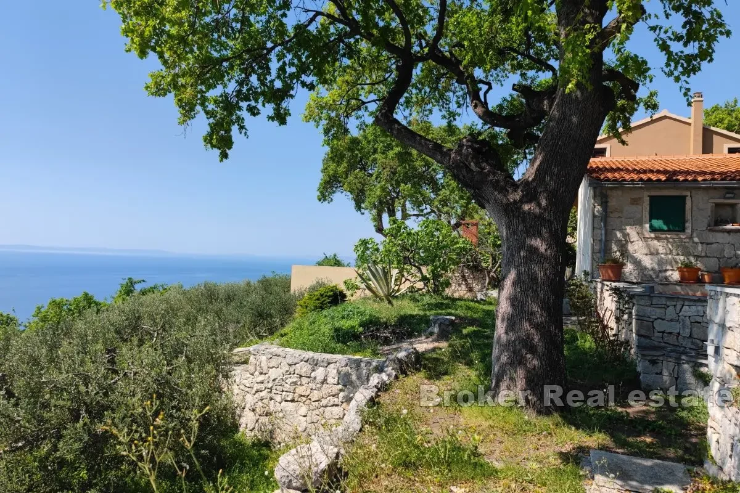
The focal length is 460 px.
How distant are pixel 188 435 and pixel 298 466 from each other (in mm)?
2690

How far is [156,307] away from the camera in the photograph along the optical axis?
46.8 ft

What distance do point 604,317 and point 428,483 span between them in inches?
239

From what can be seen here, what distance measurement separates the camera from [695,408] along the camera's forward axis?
5.92 m

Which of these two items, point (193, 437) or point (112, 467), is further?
point (112, 467)

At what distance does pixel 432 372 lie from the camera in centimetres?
726

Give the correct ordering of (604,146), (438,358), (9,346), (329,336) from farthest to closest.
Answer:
1. (604,146)
2. (9,346)
3. (329,336)
4. (438,358)

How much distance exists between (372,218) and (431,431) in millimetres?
17569

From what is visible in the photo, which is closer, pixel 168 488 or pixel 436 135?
pixel 168 488

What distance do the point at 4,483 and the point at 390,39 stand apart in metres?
9.17

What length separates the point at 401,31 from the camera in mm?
9719

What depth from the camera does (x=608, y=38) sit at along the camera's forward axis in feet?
17.9

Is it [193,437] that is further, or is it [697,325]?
[697,325]

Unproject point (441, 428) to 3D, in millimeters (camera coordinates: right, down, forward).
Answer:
(800, 2048, 5117)

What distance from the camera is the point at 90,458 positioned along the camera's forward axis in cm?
578

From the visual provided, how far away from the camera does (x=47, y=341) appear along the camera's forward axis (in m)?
11.8

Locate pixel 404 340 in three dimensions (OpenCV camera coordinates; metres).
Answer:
(0.69, 1.91, 9.23)

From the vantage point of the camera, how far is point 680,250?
36.2 feet

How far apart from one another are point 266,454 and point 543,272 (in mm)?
5535

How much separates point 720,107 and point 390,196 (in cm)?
1946

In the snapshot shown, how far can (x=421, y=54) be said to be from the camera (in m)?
8.57

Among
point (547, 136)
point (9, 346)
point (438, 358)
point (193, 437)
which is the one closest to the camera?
point (193, 437)

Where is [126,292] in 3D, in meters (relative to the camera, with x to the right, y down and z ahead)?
(-11.41, 2.15, 21.31)
